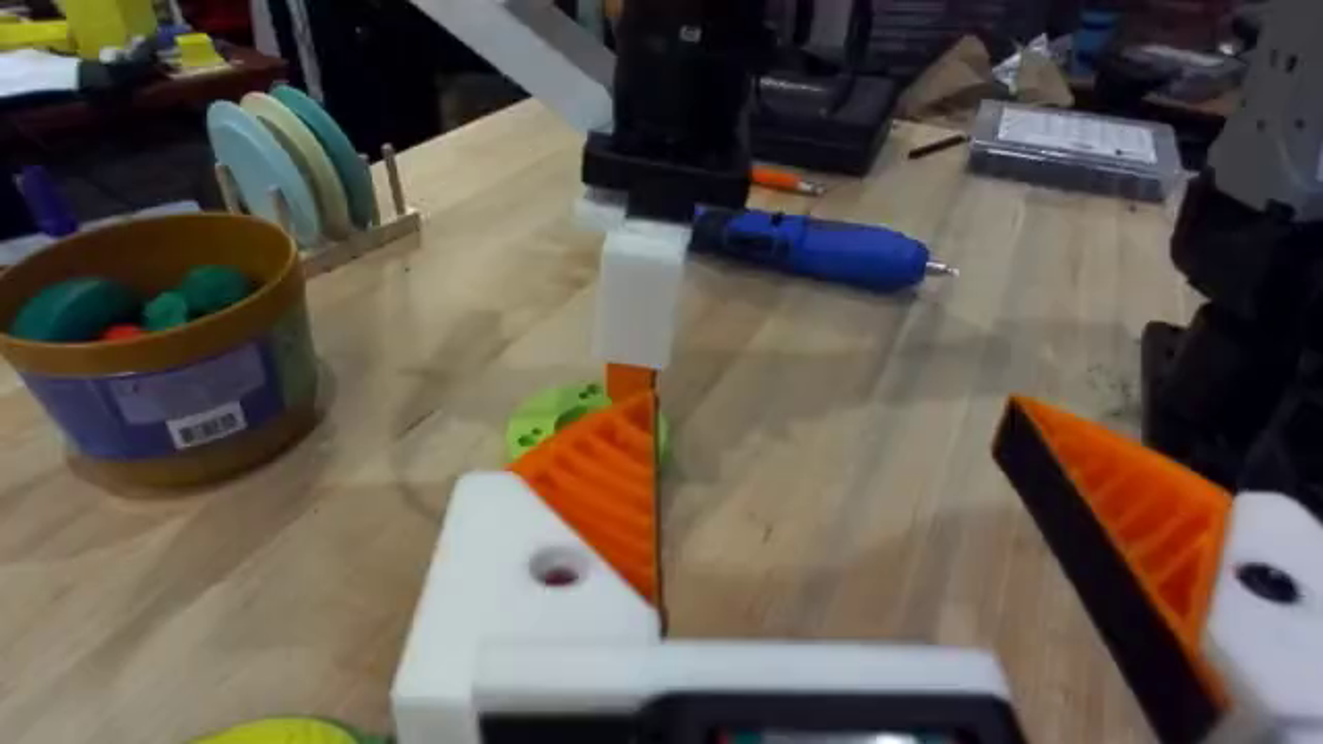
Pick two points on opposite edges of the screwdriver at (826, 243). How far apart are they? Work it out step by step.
Physical span ≈ 4.6 cm
Opposite edges: (819, 280), (831, 221)
Apparent span = √((831 − 819)² + (280 − 221)²) = 60 px
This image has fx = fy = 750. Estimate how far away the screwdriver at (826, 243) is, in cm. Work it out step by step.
Depth = focal length × physical span ÷ apparent span = 750 × 4.6 ÷ 60 = 57.5 cm
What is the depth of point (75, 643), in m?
0.323
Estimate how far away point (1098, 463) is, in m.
0.155
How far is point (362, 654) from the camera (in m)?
0.321
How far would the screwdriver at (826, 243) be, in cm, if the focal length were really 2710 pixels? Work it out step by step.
Depth = focal length × physical span ÷ apparent span = 2710 × 4.6 ÷ 60 = 207.8 cm
